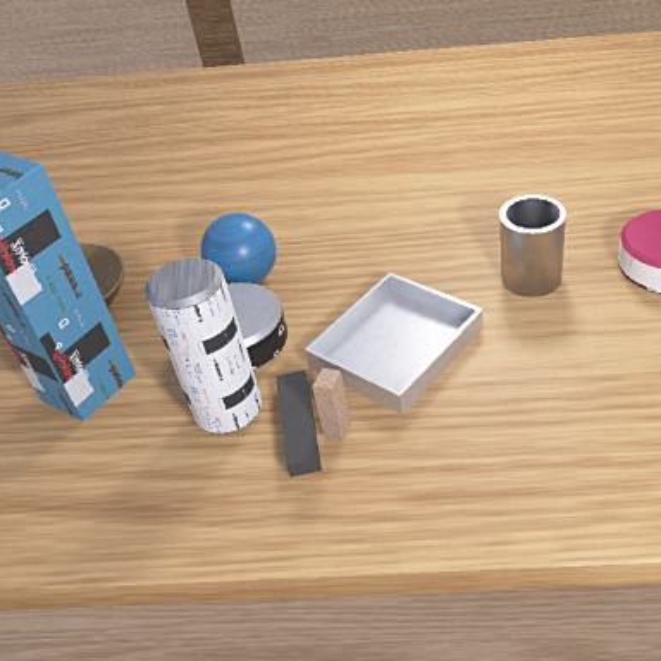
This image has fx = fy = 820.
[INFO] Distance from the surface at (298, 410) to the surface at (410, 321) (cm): 13.5
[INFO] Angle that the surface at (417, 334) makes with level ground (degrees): 0
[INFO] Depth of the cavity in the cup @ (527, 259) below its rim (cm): 6.6
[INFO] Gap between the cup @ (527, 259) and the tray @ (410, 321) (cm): 5.1
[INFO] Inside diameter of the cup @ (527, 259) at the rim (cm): 4.6
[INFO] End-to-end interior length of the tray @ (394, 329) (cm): 10.7
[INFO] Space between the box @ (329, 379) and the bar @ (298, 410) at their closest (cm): 0.6
